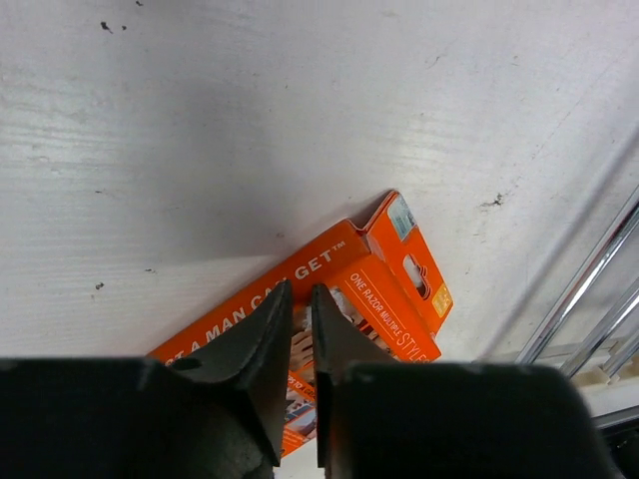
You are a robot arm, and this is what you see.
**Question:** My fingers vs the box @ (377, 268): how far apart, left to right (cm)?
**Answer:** 2.9cm right

